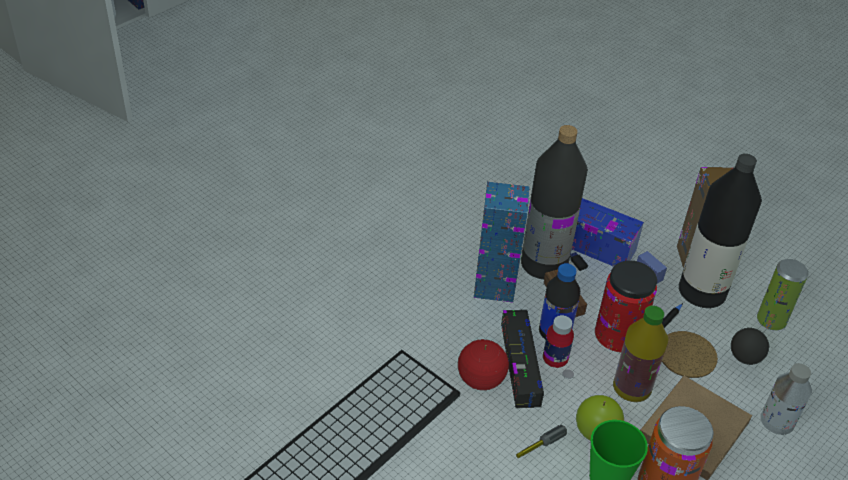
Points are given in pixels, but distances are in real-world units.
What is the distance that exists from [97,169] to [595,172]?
0.992 meters

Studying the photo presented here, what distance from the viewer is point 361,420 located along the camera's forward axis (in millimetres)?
1663

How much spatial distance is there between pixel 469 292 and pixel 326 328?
0.267 metres

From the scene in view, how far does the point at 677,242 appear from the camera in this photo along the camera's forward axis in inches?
79.16

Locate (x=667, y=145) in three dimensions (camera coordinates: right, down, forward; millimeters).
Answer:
(511, -198, 2219)

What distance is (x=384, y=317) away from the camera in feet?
6.039

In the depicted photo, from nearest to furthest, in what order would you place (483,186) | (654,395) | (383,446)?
(383,446) < (654,395) < (483,186)

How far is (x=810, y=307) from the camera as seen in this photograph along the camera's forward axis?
1906 millimetres

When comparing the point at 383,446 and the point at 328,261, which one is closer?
the point at 383,446

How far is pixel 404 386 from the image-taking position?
5.626 feet

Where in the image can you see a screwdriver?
(545, 439)

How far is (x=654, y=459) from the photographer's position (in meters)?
1.541

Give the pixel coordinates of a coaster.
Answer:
(689, 355)

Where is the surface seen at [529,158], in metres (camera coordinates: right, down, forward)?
(0.216, -0.167, 2.167)

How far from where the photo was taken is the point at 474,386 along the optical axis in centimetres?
170.6

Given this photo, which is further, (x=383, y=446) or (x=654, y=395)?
(x=654, y=395)

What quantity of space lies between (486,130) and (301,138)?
1.271 ft

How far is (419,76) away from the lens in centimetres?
235.2

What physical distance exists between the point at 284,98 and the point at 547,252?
0.730 meters
